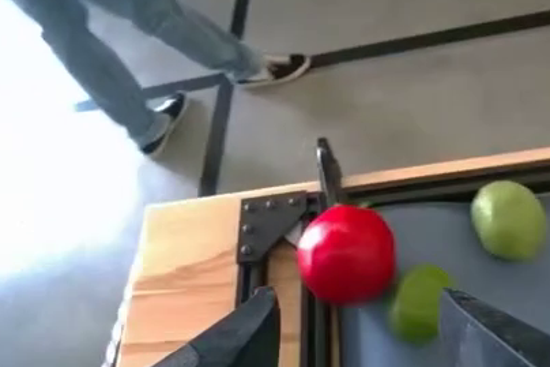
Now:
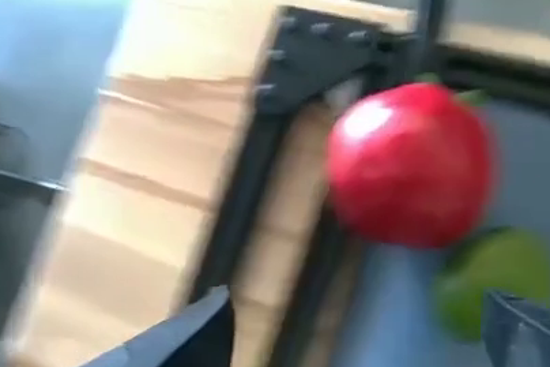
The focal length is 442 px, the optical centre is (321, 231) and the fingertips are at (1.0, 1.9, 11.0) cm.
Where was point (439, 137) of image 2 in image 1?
[353, 228]
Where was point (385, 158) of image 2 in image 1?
[329, 251]
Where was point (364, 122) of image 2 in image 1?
[310, 237]
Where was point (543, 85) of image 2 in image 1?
[403, 190]
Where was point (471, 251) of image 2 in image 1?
[399, 284]
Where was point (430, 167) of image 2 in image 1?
[357, 247]
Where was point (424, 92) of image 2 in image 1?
[338, 209]
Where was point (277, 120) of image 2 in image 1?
[257, 266]
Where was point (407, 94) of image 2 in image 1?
[329, 213]
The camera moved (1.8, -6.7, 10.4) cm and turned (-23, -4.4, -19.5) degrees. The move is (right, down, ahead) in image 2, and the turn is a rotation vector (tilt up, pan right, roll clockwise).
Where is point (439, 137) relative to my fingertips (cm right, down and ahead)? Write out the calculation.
Match in image 1: (353, 228)
Lens distortion: small
With the camera's turn undone = (353, 228) rotated by (23, 4.4, 19.5) degrees = (422, 61)
Parallax in y = 61 - 137 = -76 px
Pixels from centre = 61 - 231 = -170 px
Depth = (focal length × move down - pixels from centre × move ahead) / parallax = (442 × (-6.7) - (-170) × 10.4) / (-76) = (-2961.4 - (-1768)) / (-76) = -1193.4 / (-76) = 15.7 cm
Right of the camera = (x - centre x) × depth / focal length = (439 - 321) × 15.7 / 442 = 4.2 cm
Down from the camera = (y - centre y) × depth / focal length = (137 - 231) × 15.7 / 442 = -3.3 cm
From the fingertips = (right, down, depth) - fingertips = (4.2, -3.3, 15.7) - (1.0, 1.9, 11.0) = (3.2, -5.2, 4.7) cm
Is that point where the fingertips would close? no
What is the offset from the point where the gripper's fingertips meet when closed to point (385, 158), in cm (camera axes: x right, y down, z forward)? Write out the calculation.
Match in image 1: (329, 251)
Lens distortion: small
With the camera's turn undone = (329, 251) rotated by (23, 4.4, 19.5) degrees = (388, 78)
Parallax in y = 78 - 158 = -80 px
Pixels from centre = 78 - 231 = -153 px
Depth = (focal length × move down - pixels from centre × move ahead) / parallax = (442 × (-6.7) - (-153) × 10.4) / (-80) = (-2961.4 - (-1591.2)) / (-80) = -1370.2 / (-80) = 17.1 cm
Right of the camera = (x - centre x) × depth / focal length = (385 - 321) × 17.1 / 442 = 2.5 cm
Down from the camera = (y - centre y) × depth / focal length = (158 - 231) × 17.1 / 442 = -2.8 cm
From the fingertips = (right, down, depth) - fingertips = (2.5, -2.8, 17.1) - (1.0, 1.9, 11.0) = (1.5, -4.7, 6.1) cm
Is that point where the fingertips would close? no
